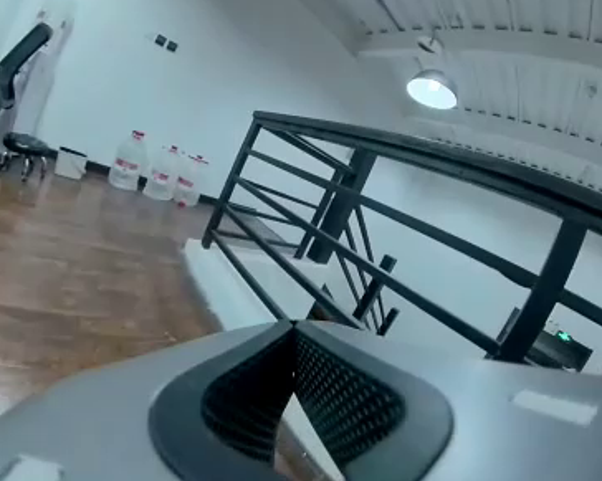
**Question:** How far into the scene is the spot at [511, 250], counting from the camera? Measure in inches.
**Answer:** 160.7 in

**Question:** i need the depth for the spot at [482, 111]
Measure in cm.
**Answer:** 311.6 cm

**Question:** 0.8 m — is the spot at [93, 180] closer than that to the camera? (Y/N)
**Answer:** N

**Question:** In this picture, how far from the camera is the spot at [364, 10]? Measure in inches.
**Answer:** 84.9 in

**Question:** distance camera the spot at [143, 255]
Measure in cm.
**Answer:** 114.2 cm

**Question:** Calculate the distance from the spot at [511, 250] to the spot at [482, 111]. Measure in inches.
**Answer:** 106.1 in

